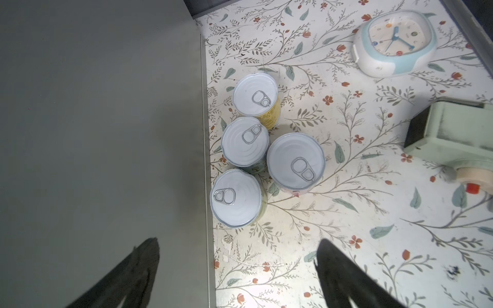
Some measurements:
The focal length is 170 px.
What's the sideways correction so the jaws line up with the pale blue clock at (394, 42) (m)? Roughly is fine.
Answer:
0.25 metres right.
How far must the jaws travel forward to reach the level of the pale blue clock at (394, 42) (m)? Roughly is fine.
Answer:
About 0.25 metres.
